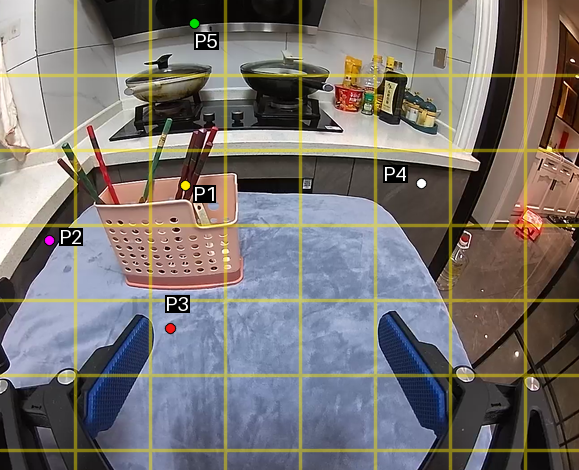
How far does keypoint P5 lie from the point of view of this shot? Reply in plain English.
The estimated depth of keypoint P5 from the camera is 83.5 centimetres.

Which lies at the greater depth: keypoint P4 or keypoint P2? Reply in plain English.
Between keypoint P4 and keypoint P2, the object deeper in the scene is keypoint P4.

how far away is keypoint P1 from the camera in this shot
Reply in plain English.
Measured from the camera, keypoint P1 is 29.4 centimetres away.

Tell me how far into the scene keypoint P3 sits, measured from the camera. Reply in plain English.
From the viewpoint of this photo, keypoint P3 is 31.9 centimetres away.

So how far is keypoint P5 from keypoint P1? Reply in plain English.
The vector from keypoint P5 to keypoint P1 has a length of 100.5 centimetres.

